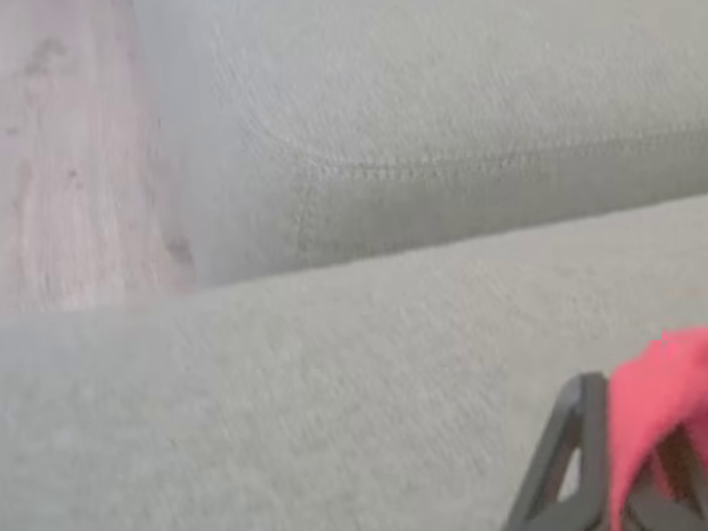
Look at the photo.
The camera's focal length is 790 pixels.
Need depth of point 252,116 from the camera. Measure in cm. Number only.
50.3
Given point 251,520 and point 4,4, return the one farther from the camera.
point 4,4
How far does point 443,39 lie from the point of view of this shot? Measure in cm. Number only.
52.3
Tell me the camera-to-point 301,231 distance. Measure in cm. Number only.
46.2
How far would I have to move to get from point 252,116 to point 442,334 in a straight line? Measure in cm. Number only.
27.2
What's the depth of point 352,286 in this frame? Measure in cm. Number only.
30.5
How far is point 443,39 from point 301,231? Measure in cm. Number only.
16.4
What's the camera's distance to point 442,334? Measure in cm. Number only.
26.8
